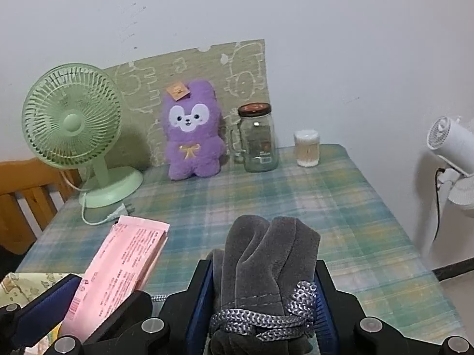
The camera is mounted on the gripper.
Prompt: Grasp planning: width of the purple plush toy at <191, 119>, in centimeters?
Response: 11.9 centimeters

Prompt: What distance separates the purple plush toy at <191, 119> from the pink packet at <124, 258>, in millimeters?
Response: 513 millimeters

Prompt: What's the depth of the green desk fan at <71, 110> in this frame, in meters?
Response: 0.452 meters

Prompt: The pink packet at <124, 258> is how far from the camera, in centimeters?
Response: 14.2 centimeters

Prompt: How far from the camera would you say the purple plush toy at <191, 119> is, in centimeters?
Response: 61.1 centimeters

